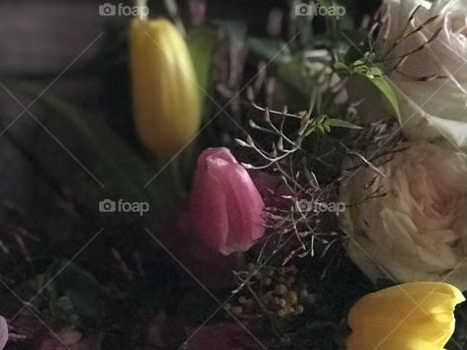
The yellow tulip at (x=164, y=88) has a width of 36 millimetres.
